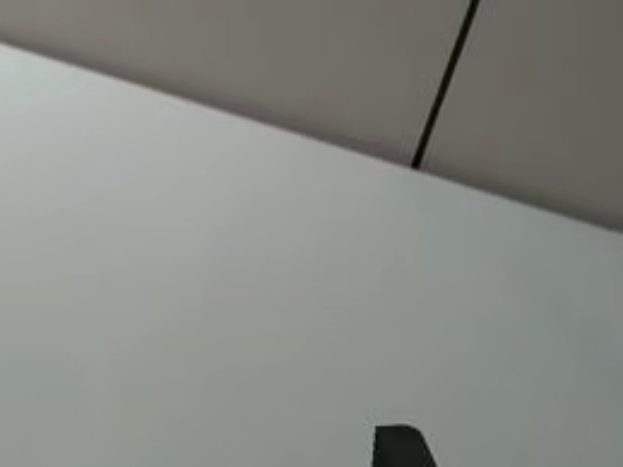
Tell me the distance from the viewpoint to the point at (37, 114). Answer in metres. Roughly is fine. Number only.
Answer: 0.49
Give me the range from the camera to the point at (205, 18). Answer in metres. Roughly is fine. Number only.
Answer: 0.52
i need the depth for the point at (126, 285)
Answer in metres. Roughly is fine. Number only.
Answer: 0.40
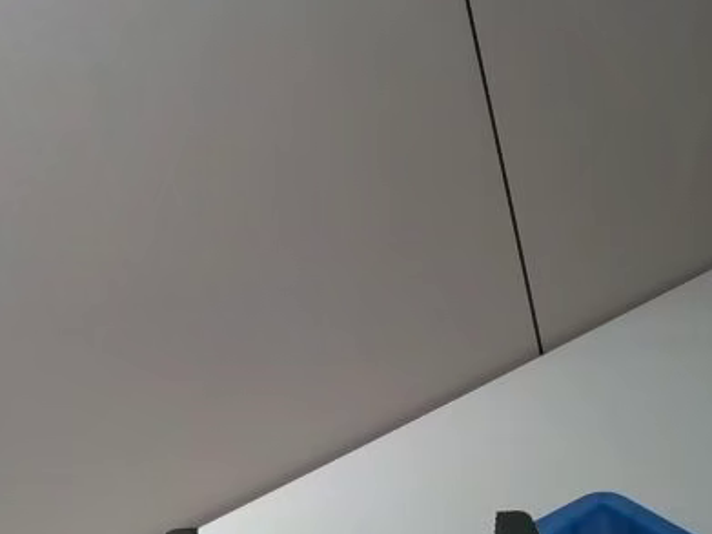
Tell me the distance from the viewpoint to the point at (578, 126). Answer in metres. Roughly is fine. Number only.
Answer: 0.67
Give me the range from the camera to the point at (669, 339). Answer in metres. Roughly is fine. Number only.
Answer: 0.65
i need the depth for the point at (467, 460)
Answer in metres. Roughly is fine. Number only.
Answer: 0.55
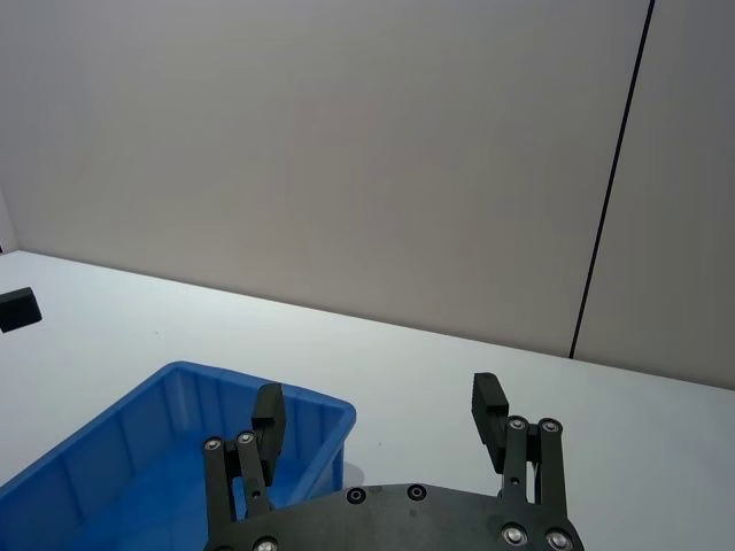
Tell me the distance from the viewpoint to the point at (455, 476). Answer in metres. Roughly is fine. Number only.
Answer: 0.38
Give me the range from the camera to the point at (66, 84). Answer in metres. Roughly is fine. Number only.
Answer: 0.68
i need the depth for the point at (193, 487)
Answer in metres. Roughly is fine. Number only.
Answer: 0.36
